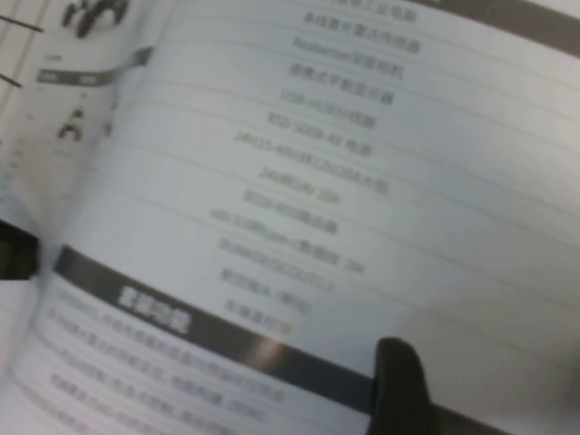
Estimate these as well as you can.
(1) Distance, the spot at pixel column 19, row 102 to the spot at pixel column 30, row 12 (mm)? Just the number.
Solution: 75
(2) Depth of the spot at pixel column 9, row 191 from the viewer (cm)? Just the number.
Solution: 31.8
